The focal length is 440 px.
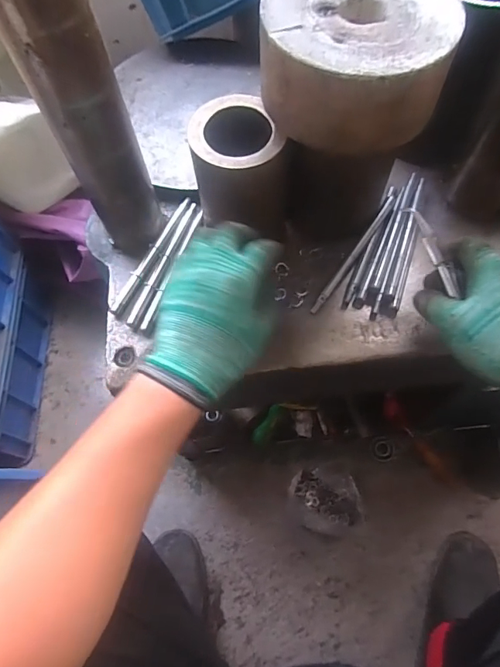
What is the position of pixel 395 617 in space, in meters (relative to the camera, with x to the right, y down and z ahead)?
(0.245, 0.476, 0.727)

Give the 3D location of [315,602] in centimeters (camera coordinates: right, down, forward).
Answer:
(11.1, 45.4, 73.8)

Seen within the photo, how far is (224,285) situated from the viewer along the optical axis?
1.154 feet

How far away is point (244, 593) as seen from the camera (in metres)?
0.743

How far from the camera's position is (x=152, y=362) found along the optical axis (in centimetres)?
35.9

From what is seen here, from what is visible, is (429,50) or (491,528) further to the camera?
(491,528)

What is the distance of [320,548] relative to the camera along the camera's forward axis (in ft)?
2.512

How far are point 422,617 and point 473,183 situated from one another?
0.691 metres

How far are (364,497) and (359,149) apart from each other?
638 millimetres

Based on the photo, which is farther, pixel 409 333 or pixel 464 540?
pixel 464 540

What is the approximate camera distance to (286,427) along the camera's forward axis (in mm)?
822

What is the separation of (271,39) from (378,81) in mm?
81

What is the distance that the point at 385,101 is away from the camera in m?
0.305

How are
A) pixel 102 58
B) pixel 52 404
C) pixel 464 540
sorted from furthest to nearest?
pixel 52 404 → pixel 464 540 → pixel 102 58

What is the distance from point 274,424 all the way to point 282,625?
327 mm

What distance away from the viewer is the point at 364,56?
11.63 inches

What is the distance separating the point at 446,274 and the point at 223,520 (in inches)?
24.10

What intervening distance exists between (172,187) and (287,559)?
634 millimetres

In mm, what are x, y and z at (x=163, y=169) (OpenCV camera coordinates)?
(-101, -193, 521)

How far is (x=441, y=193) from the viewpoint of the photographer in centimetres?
52.1

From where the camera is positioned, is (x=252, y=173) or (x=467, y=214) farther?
(x=467, y=214)

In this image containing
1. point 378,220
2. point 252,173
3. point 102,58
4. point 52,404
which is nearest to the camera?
point 102,58

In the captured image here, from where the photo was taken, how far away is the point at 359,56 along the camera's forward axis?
295 mm
